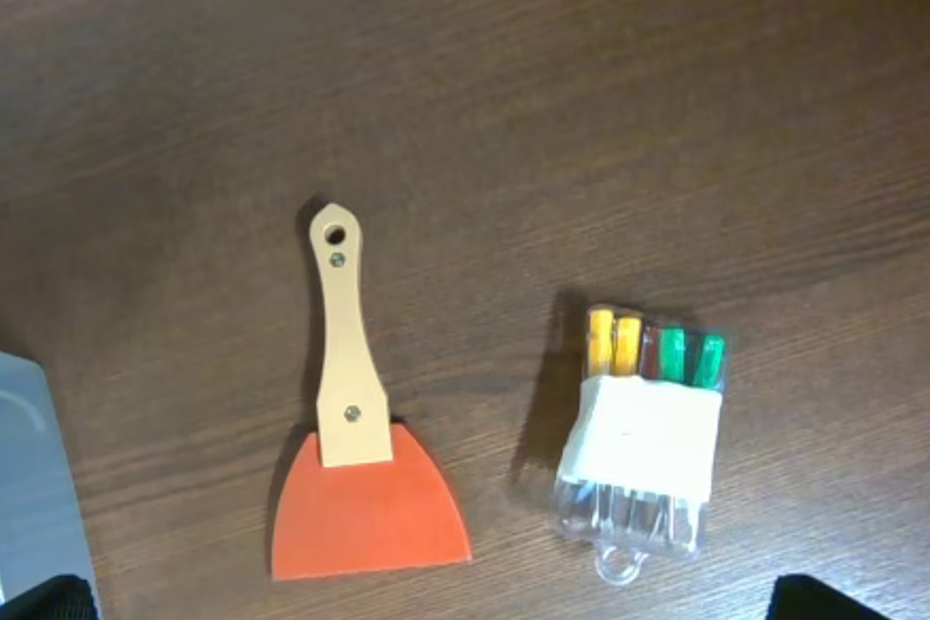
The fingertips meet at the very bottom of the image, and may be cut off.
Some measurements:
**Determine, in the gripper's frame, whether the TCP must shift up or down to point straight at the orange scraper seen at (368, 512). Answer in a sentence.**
Shift down.

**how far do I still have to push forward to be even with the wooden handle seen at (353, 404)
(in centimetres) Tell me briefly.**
Looks like 22.3 cm.

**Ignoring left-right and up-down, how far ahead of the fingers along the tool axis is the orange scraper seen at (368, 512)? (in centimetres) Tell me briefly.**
20.3 cm along the approach axis.

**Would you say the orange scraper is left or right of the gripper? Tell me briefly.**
Confirmed: left.

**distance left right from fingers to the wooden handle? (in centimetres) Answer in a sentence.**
It's 3.4 cm to the left.

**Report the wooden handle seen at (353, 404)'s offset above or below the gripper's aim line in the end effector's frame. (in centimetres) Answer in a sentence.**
Move the gripper 8.8 cm down.

